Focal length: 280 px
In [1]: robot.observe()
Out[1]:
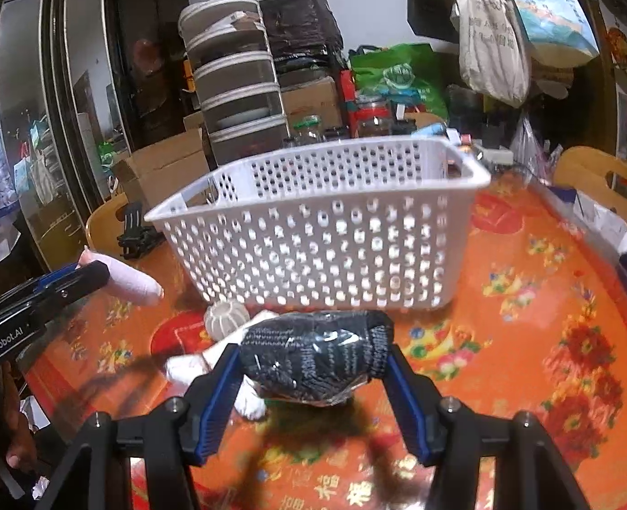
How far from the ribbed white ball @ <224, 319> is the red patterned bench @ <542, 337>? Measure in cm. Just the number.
28.4
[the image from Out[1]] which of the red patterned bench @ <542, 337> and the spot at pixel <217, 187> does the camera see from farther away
spot at pixel <217, 187>
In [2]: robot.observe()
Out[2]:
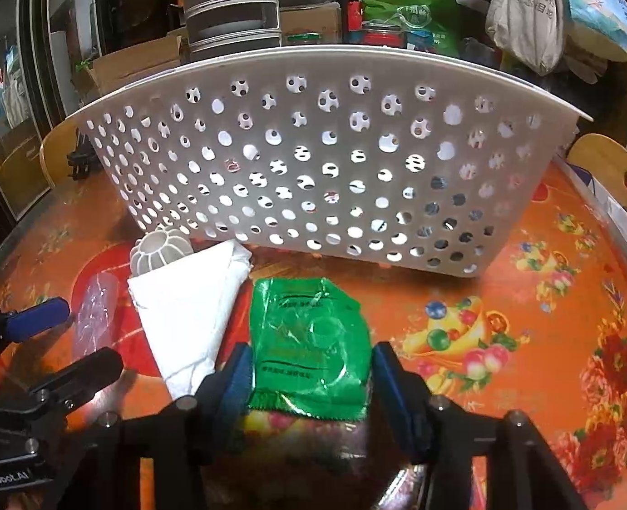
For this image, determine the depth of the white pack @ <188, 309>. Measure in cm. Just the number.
12.9
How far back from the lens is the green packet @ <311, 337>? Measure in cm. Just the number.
12.0
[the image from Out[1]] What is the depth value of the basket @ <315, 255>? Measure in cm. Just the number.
21.1
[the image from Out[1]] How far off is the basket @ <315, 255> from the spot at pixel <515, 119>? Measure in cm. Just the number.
94.5
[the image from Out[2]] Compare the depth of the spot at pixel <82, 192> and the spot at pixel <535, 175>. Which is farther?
spot at pixel <82, 192>
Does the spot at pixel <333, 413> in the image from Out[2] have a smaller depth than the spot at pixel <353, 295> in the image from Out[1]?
Yes
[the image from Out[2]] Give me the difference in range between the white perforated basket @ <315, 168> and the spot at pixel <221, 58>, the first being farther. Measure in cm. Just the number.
3.3
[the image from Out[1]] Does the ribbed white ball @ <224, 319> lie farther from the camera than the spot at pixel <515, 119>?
No
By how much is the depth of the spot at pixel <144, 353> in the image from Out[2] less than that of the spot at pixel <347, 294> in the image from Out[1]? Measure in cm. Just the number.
9.7
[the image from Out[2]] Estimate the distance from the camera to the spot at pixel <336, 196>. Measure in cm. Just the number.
12.8
